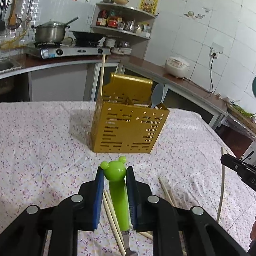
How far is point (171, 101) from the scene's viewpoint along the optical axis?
49.58 inches

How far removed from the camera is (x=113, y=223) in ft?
0.691

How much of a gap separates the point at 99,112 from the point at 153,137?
0.146 meters

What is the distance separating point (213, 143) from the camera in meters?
0.540

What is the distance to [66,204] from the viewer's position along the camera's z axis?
66 mm

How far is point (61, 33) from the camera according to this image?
2.880 ft

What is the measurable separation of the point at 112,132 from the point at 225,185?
0.381 metres

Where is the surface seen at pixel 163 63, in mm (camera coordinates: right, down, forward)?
(459, -810, 1681)

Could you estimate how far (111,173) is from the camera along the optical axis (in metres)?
0.113

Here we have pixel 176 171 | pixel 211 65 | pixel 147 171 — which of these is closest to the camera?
pixel 147 171

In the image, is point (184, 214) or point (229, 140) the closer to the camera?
point (184, 214)

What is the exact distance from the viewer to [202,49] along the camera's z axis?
134.9cm

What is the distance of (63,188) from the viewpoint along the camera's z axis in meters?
0.232

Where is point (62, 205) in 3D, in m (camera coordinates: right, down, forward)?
(-0.034, 0.041, 0.065)

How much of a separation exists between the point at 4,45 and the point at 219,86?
7.095ft

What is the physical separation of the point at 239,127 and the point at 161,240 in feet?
4.519

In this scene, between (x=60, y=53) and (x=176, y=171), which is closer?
(x=176, y=171)

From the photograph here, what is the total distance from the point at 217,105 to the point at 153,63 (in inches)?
40.95

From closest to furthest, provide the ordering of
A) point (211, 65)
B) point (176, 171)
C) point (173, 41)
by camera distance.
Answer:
point (176, 171) → point (211, 65) → point (173, 41)

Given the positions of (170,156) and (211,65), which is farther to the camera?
(211,65)

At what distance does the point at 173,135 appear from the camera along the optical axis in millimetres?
489

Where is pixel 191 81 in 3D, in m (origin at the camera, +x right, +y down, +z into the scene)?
(0.734, -0.531, 1.516)

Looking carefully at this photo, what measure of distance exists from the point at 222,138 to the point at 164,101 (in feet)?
2.381
